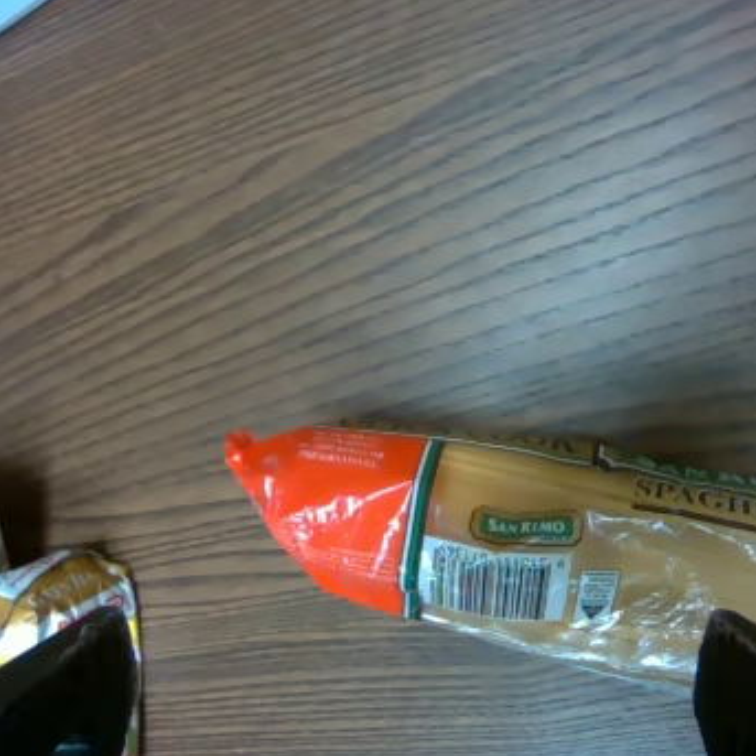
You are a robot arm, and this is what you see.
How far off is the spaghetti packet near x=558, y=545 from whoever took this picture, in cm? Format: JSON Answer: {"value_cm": 20.4}
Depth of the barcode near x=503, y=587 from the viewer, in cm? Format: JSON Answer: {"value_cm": 21.0}
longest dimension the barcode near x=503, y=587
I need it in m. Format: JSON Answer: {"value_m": 0.042}
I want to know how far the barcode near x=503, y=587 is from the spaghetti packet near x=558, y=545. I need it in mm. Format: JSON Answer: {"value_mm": 21}
